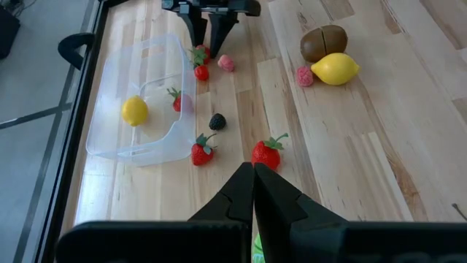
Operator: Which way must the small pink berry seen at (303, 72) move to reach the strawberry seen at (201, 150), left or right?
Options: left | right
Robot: left
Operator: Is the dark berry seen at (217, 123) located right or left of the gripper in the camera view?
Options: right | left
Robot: left
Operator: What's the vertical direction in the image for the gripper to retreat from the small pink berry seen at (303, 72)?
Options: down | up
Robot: down
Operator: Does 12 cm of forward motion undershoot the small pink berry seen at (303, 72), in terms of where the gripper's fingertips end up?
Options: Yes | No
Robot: Yes
